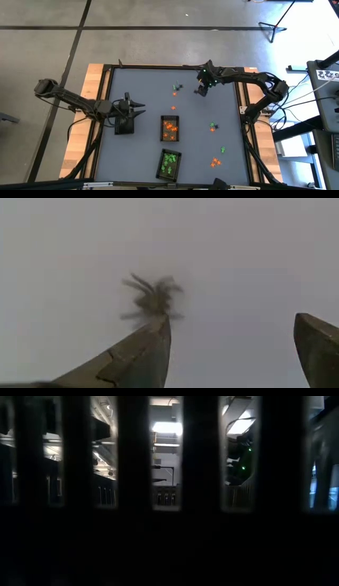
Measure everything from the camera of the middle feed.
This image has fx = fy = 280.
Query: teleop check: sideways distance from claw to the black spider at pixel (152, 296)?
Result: left: 4.0 cm
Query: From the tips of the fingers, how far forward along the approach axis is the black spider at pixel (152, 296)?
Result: 4.7 cm
